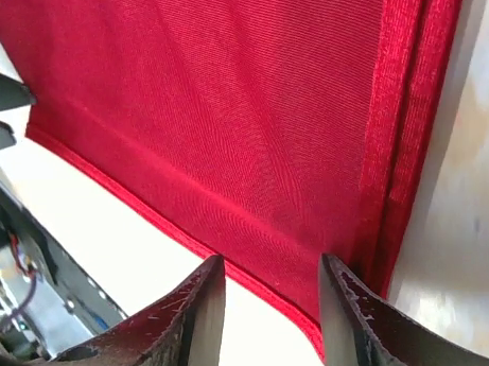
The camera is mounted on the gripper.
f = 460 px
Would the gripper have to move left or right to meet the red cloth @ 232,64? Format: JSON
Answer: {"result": "left"}
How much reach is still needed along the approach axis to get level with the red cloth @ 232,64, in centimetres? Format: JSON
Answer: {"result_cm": 3.9}
